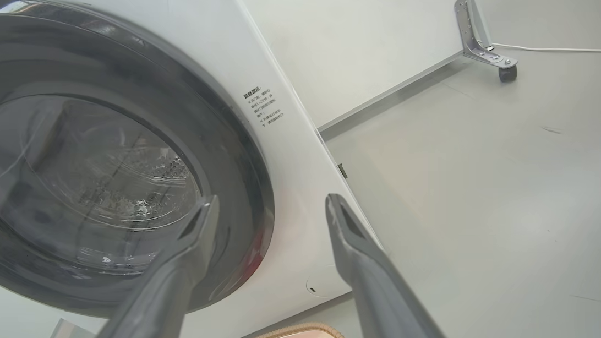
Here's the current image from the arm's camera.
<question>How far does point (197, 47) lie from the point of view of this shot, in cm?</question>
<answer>29.4</answer>
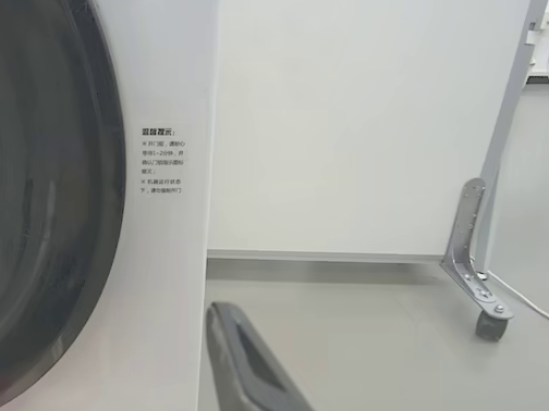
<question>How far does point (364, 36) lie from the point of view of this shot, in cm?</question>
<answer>99.5</answer>
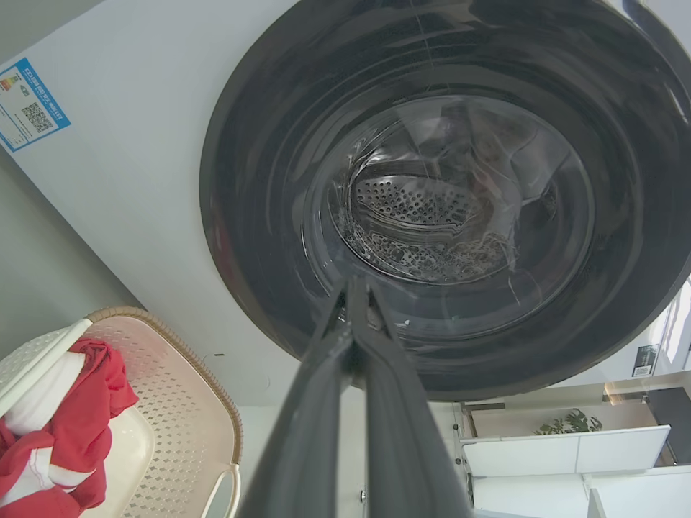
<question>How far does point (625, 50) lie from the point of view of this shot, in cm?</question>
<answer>24.1</answer>
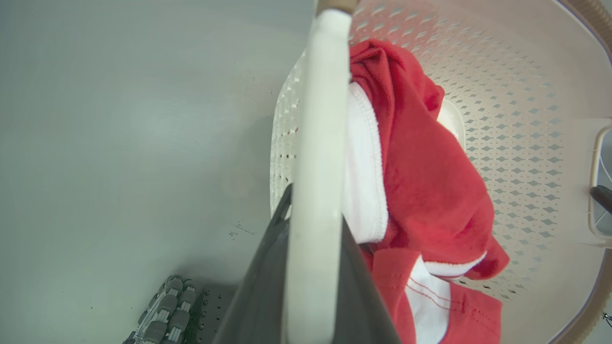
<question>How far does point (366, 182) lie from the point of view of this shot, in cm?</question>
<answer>11.6</answer>
